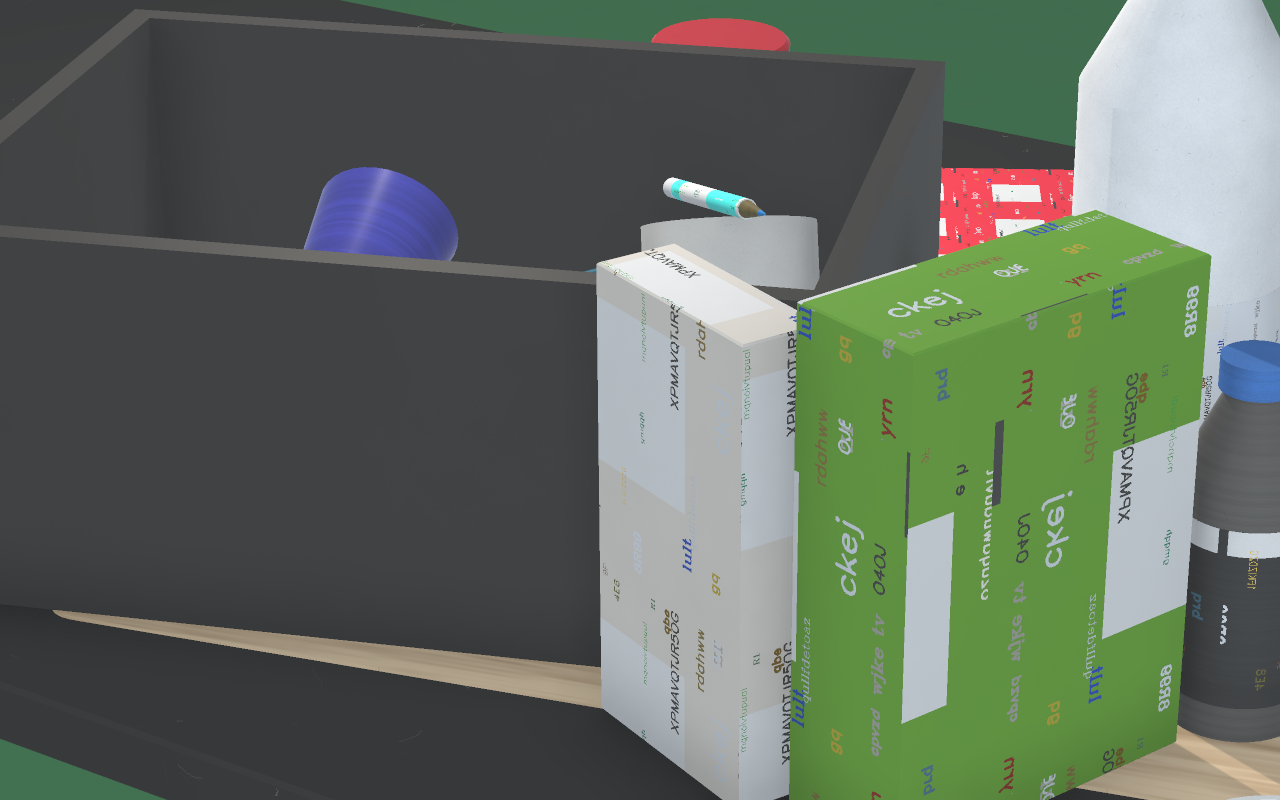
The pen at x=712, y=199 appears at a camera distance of 146 centimeters.
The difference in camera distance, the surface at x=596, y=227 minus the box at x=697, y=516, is 37 centimeters.
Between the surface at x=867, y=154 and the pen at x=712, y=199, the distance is 10 centimeters.
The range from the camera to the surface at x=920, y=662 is 116 centimeters.
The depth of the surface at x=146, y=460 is 134 centimeters.
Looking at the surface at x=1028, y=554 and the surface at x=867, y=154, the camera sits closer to the surface at x=1028, y=554.
